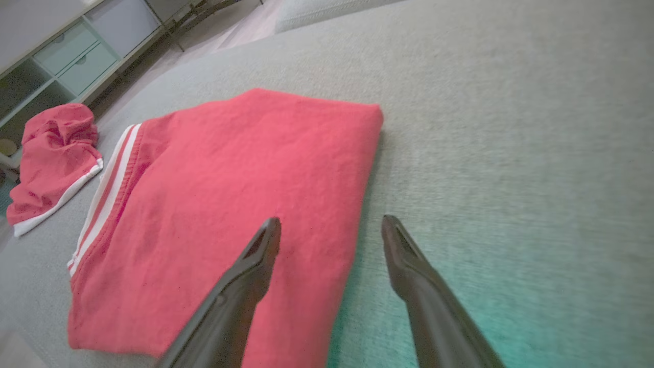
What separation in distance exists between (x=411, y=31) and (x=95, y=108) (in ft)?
8.85

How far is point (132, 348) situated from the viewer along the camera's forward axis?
13.3 cm

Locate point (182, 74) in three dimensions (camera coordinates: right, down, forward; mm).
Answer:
(-238, -214, 409)

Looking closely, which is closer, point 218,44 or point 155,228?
point 155,228

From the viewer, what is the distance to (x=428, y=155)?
142mm

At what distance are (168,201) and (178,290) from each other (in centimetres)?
4.9

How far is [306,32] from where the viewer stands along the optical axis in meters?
0.32

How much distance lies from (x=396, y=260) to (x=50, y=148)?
0.45 m

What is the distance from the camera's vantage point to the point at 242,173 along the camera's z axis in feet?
0.43

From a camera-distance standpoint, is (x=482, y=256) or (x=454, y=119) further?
(x=454, y=119)

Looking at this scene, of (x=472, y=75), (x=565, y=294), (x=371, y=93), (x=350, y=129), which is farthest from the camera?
(x=371, y=93)

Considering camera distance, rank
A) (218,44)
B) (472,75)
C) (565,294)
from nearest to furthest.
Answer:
(565,294) → (472,75) → (218,44)

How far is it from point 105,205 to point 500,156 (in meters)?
0.26

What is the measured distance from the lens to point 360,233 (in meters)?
0.13

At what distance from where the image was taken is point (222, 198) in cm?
12.8

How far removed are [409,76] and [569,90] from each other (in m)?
0.09

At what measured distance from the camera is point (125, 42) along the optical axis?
1.84 metres

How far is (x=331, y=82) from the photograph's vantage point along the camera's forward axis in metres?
0.21

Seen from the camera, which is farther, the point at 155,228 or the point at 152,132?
the point at 152,132

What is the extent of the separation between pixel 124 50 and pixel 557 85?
2622 millimetres

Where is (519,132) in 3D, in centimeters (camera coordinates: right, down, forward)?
(10.2, -3.8, 12.9)

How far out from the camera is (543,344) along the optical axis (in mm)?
89

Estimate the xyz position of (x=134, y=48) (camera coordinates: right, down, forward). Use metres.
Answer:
(-1.504, -1.219, 1.906)
